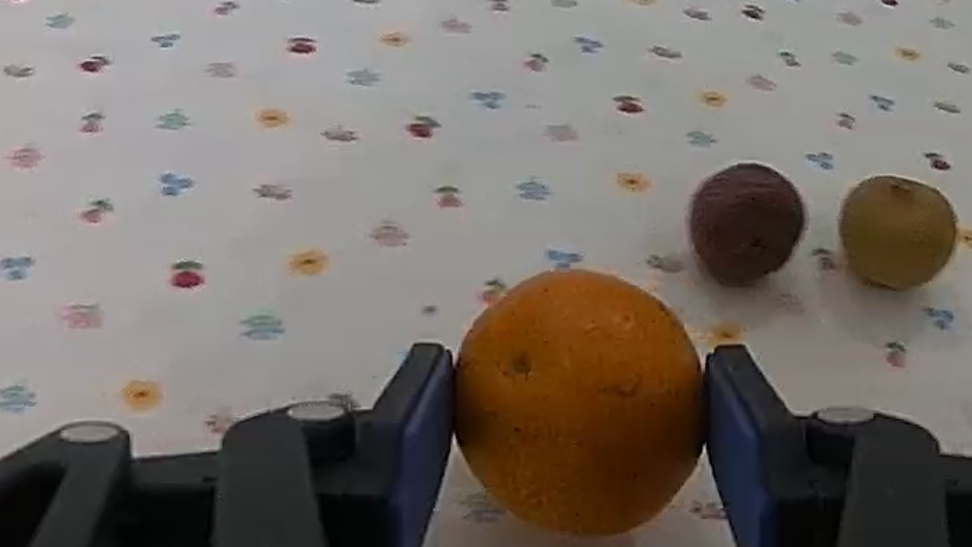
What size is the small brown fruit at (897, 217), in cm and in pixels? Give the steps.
True size ~ 2.6 cm
Edges: (897, 177), (897, 288)
Size in pixels = 288 - 177 = 111 px
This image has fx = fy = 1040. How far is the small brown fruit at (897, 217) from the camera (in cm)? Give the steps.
Distance = focal length * true size / size in pixels = 1040 * 2.6 / 111 = 24.4 cm
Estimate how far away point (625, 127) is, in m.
0.269
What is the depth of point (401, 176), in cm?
23.9
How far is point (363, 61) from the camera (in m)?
0.272
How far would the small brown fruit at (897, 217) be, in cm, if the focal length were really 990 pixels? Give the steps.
Distance = focal length * true size / size in pixels = 990 * 2.6 / 111 = 23.2 cm
